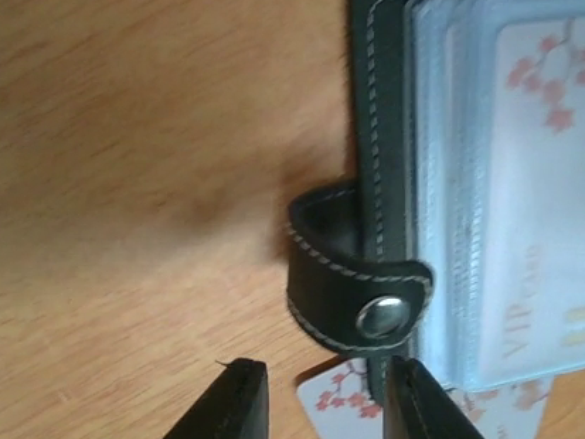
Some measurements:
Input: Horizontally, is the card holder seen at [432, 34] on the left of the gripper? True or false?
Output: False.
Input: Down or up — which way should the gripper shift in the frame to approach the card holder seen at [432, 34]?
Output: Up.
